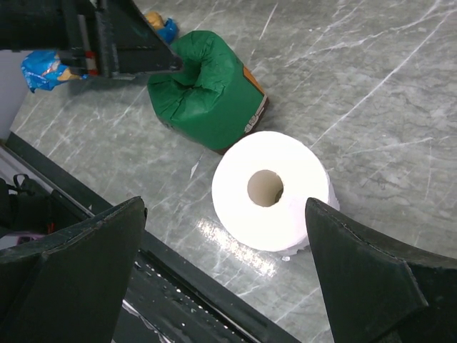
Query: How long is a straight line from the fingertips to the white roll at (267, 175) (centimetres)? Reply in plain English.
Result: Right now, the white roll at (267, 175) is 11.9 cm from the gripper tips.
Query: Say whether the green roll at (213, 103) is less than 39 cm from the pincer tips. Answer yes or no.
Result: yes
